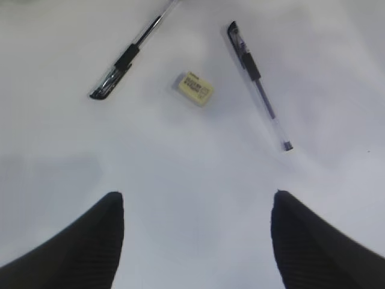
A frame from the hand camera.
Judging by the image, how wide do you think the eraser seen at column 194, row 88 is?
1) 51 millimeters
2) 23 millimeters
2
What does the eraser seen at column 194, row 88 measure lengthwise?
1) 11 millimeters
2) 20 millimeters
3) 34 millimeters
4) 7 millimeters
3
